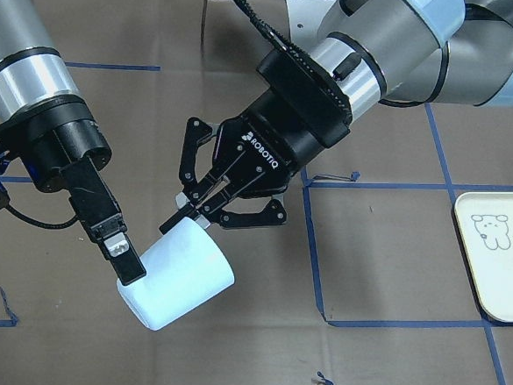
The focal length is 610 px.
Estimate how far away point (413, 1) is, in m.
0.526
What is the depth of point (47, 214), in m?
0.936
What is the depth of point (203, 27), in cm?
114.3
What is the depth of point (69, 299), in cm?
86.6
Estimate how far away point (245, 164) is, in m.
0.546
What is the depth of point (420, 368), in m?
0.838
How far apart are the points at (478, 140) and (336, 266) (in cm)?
36.7
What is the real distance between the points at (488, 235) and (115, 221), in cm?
69.6
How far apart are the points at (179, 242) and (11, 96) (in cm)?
19.1
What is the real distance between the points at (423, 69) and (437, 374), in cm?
42.7
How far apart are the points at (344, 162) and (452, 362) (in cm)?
35.5
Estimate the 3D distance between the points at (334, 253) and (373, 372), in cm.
18.7
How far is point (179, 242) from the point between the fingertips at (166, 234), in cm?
3.2
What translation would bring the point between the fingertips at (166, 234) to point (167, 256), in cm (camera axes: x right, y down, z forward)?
0.3, 1.9, -3.3
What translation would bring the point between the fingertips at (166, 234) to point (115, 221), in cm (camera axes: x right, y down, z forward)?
-3.5, -1.0, -8.1
